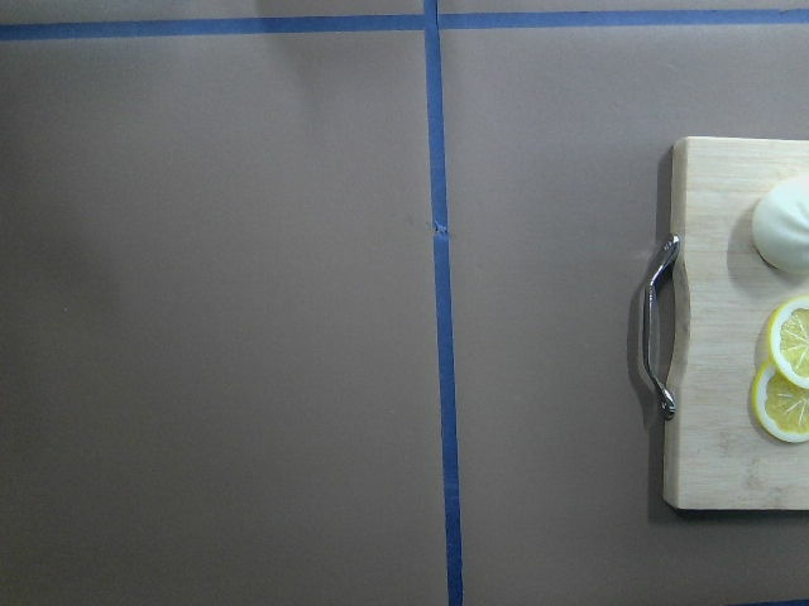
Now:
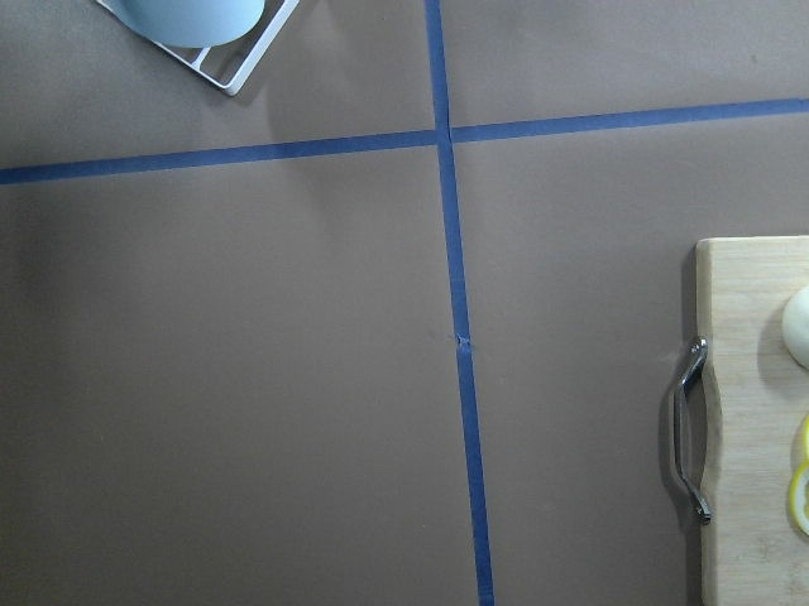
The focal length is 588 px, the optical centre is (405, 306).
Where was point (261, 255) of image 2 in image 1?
[240, 130]
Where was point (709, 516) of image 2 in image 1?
[673, 411]
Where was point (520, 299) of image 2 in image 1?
[499, 190]
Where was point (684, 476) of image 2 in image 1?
[651, 372]
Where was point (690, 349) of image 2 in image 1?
[663, 246]
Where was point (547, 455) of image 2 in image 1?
[519, 346]
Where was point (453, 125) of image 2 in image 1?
[441, 11]
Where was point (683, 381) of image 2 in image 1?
[654, 278]
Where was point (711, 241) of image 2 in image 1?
[688, 139]
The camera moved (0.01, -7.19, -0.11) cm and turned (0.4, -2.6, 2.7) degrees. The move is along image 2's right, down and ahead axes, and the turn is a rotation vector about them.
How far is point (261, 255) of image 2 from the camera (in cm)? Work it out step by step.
Match in image 1: (240, 130)
Lens distortion: small
Corrected for the turn = (240, 130) rotated by (-0.4, 2.6, -2.7) degrees = (261, 144)
Shift in y = 144 − 255 = -111 px
Pixels from centre = 144 − 306 = -162 px
Depth = (focal length × move down − pixels from centre × move ahead) ÷ shift = (588 × (-7.19) − (-162) × (-0.11)) ÷ (-111) = (-4227.72 − 17.82) ÷ (-111) = -4245.54 ÷ (-111) = 38.2 cm
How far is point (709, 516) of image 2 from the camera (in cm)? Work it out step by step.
Match in image 1: (673, 411)
Lens distortion: small
Corrected for the turn = (673, 411) rotated by (-0.4, 2.6, -2.7) degrees = (711, 404)
Shift in y = 404 − 516 = -112 px
Pixels from centre = 404 − 306 = 98 px
Depth = (focal length × move down − pixels from centre × move ahead) ÷ shift = (588 × (-7.19) − 98 × (-0.11)) ÷ (-112) = (-4227.72 − (-10.78)) ÷ (-112) = -4216.94 ÷ (-112) = 37.7 cm
